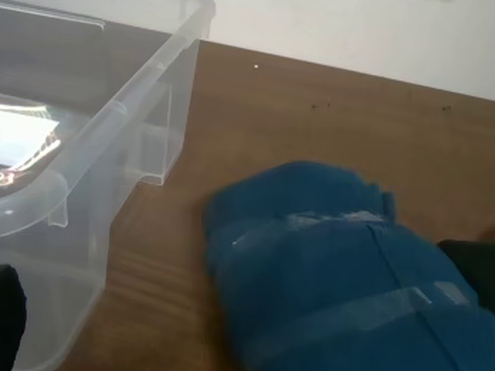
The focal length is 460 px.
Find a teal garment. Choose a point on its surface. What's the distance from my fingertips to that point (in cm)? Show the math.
Where the fingertips would meet: pixel (241, 290), depth ≈ 9.5 cm
Teal garment: pixel (349, 299), depth ≈ 22.5 cm
Forward = object depth − fingertip depth = 22.5 − 9.5 = 13.0 cm
Right of the fingertips ≈ 5.3 cm
Down from the fingertips ≈ 5.3 cm
Total distance = √(forward² + right² + down²) = √(13.0² + 5.3² + 5.3²) = 15.0 cm
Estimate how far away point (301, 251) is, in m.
0.25
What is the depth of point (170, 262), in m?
0.32
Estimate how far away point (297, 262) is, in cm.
24.8
